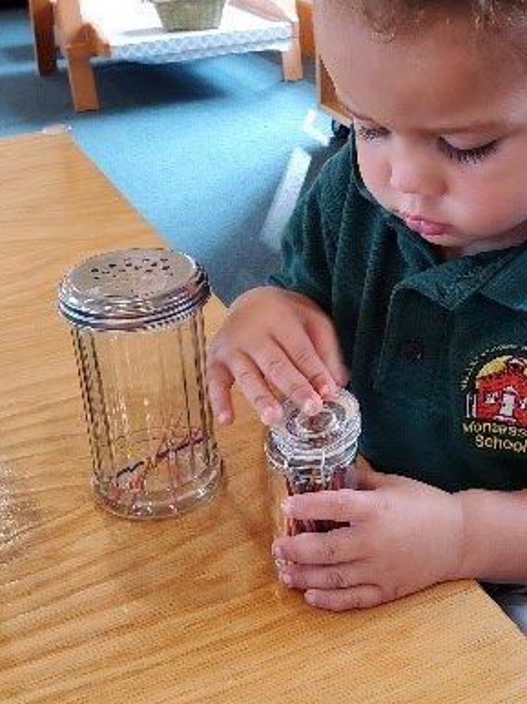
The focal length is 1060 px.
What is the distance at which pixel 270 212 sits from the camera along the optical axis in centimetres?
262

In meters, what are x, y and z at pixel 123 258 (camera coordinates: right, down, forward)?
(-0.08, -0.05, 0.58)

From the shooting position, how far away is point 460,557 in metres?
0.52

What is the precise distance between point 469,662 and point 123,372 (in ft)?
0.96

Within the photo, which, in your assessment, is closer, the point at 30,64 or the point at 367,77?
the point at 367,77

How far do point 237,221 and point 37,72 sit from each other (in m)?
1.80

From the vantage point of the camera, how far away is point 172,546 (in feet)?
1.84

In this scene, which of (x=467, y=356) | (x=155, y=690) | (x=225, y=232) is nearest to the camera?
(x=155, y=690)

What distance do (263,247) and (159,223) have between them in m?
0.31

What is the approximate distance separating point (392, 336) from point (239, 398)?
4.3 inches

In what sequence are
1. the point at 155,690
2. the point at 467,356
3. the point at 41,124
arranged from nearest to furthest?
the point at 155,690 < the point at 467,356 < the point at 41,124

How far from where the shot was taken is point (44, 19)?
12.9 feet

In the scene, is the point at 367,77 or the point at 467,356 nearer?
the point at 367,77

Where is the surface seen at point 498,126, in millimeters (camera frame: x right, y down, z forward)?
(115, -110, 508)

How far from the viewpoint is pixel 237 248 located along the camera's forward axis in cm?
241

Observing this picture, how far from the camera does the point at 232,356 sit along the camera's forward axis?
649 mm

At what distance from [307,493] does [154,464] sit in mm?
136

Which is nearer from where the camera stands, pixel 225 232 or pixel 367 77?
pixel 367 77

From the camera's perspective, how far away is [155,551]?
559 millimetres

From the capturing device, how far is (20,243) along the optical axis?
0.91 metres

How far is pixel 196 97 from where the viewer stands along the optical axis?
11.8 feet

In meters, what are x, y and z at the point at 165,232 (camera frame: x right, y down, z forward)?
(-0.23, -0.28, 2.51)

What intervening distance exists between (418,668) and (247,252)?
196cm
